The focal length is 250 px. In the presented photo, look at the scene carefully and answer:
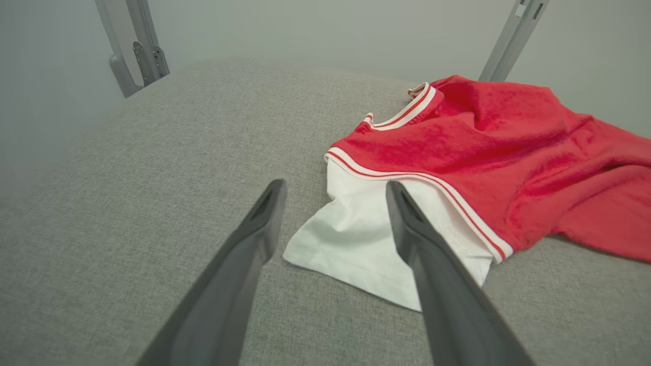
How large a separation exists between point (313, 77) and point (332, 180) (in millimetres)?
241

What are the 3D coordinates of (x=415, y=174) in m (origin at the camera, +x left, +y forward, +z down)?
(-0.073, 0.201, -0.001)

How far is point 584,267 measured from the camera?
17.7 cm

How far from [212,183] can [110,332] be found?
112 mm

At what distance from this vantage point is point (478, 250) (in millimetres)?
170

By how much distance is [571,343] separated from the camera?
14.3cm

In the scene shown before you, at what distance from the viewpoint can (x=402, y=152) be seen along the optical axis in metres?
0.225

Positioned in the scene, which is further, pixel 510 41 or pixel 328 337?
pixel 510 41

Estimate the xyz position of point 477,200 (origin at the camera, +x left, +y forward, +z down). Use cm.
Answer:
(-11.6, 18.7, 2.0)

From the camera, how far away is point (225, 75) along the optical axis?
36.1cm

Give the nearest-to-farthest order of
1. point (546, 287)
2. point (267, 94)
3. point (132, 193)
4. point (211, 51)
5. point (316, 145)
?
point (546, 287) → point (132, 193) → point (316, 145) → point (267, 94) → point (211, 51)

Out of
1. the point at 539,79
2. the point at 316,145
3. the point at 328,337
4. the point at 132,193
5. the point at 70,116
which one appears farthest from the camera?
the point at 539,79

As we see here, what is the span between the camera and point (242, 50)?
2.395 feet

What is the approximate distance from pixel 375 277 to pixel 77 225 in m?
0.211

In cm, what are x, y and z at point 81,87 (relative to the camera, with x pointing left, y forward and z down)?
(60.0, 57.2, -21.5)

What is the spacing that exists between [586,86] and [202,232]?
945 mm

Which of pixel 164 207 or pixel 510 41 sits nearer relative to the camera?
pixel 164 207

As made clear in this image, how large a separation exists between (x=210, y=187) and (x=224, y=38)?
0.692 m

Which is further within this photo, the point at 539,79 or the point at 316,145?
the point at 539,79

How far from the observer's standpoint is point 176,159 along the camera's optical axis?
0.716 feet

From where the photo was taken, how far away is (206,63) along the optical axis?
15.91 inches

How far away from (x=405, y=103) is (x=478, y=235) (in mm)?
215

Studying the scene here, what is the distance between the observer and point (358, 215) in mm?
169
